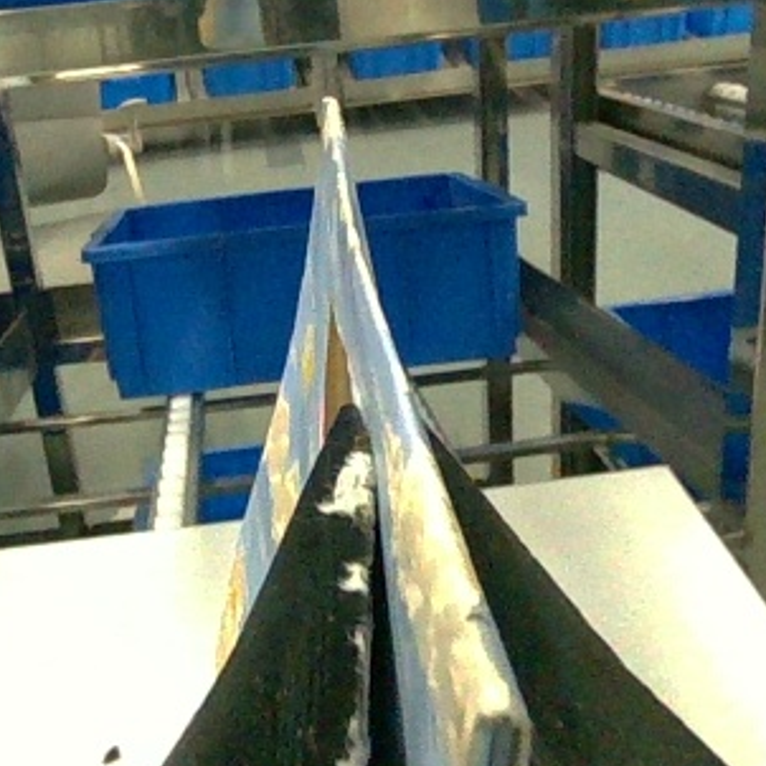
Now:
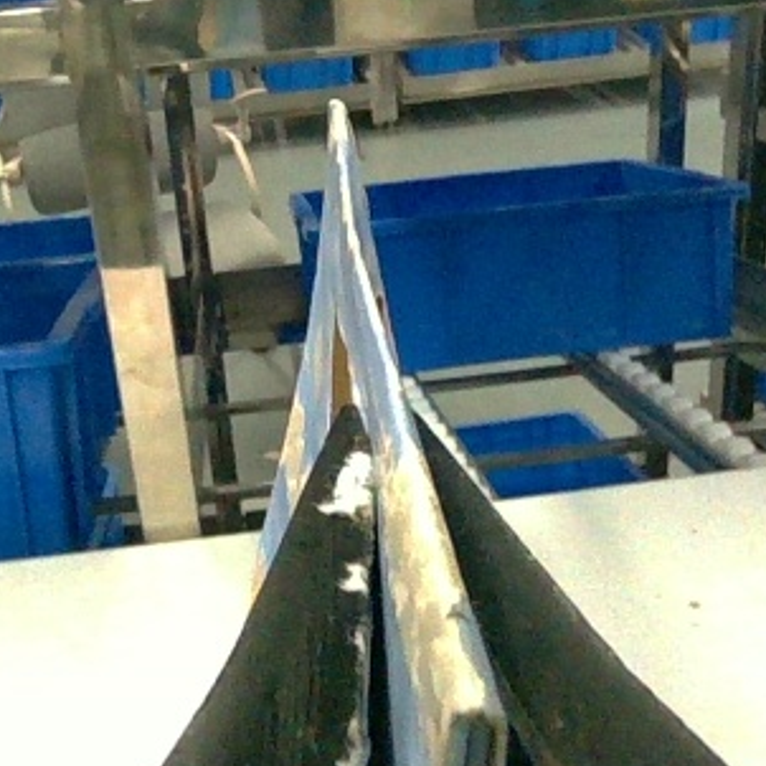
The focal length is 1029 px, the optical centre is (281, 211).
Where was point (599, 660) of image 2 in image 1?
on the gripper
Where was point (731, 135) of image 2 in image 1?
[556, 152]
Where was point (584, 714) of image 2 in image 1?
on the gripper
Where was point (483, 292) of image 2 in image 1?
[261, 313]
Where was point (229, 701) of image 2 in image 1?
on the gripper
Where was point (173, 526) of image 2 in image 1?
out of view
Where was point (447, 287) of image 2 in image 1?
[224, 308]
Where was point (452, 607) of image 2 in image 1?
on the gripper
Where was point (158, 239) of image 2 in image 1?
out of view
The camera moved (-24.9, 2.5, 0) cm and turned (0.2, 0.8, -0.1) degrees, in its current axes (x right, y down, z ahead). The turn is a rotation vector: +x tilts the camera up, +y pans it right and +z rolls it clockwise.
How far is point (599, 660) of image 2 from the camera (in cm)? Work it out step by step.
In image 1: it moves with the camera, so can't triangulate
Depth ≈ 6.7 cm
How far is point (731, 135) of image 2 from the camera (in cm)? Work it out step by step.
In image 1: (556, 152)
Lens distortion: small
With the camera's turn undone = (556, 152) rotated by (-0.2, -0.8, 0.1) degrees = (541, 156)
Disparity in x = 541 − 731 = -190 px
Pixels from centre = 541 − 281 = 260 px
Depth = (focal length × move right − pixels from centre × move ahead) ÷ disparity = (1029 × (-24.9) − 260 × 0) ÷ (-190) = (-25622.1 − 0) ÷ (-190) = -25622.1 ÷ (-190) = 134.9 cm
